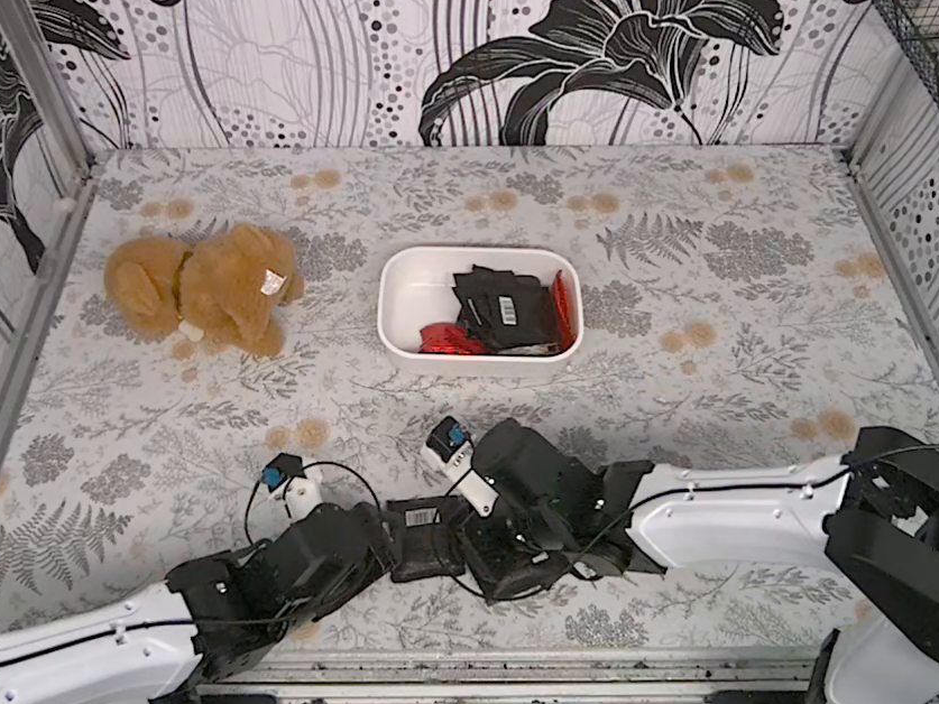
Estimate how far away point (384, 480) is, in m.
0.92
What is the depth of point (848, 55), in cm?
115.3
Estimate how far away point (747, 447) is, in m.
0.94
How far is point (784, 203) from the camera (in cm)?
117.9
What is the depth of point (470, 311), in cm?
99.2
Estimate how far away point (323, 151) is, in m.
1.25
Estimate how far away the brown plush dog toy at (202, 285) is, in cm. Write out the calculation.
Edges: (191, 337), (214, 233)
Actual size ~ 13.3 cm
Size in pixels = sqrt((214 - 191)**2 + (337 - 233)**2) = 107 px
Focal length ~ 820 px
Distance = focal length * actual size / size in pixels = 820 * 13.3 / 107 = 101.9 cm
